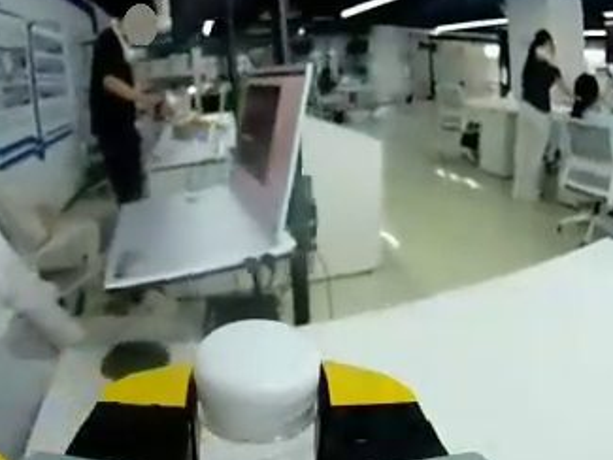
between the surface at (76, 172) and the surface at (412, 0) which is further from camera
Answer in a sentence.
Comparing the surface at (76, 172) with the surface at (412, 0), the object at greater depth is the surface at (412, 0).

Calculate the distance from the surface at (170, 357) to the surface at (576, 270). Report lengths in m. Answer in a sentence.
The direct distance between the surface at (170, 357) and the surface at (576, 270) works out to 0.79 metres.

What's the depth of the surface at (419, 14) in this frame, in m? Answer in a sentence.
The z-distance from the camera to the surface at (419, 14) is 4.68 metres.

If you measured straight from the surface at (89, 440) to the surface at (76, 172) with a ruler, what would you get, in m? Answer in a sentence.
The estimated distance from the surface at (76, 172) to the surface at (89, 440) is 4.46 metres.

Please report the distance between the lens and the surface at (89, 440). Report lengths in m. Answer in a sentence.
The range from the camera to the surface at (89, 440) is 0.06 metres.

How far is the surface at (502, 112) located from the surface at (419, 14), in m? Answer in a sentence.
From the surface at (502, 112) to the surface at (419, 14) it is 2.02 metres.

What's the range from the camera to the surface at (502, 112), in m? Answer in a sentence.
Relative to the camera, the surface at (502, 112) sits at a depth of 3.68 metres.

